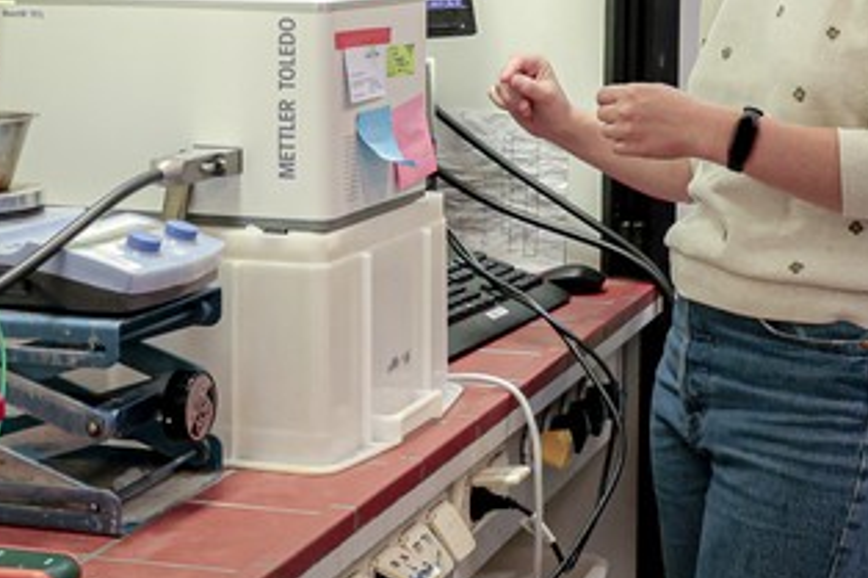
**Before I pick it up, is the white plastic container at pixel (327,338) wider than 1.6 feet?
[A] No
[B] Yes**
[A] No

